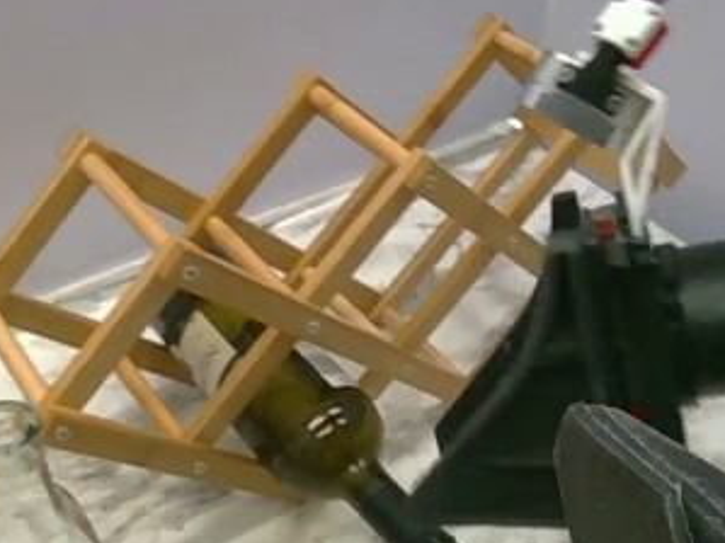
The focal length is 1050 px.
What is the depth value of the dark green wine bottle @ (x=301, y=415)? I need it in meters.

0.609 meters

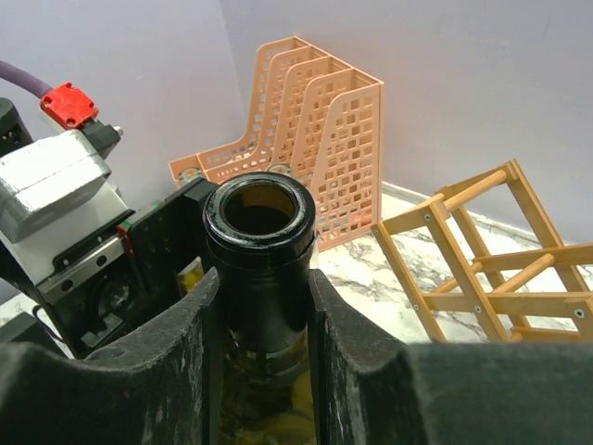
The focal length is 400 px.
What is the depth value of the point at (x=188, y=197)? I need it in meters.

0.225 meters

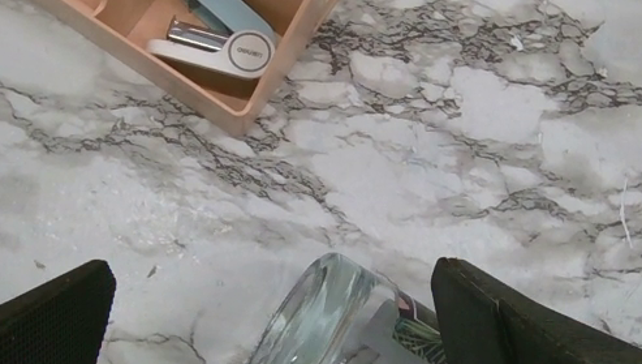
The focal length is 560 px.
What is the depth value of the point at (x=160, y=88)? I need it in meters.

0.295 meters

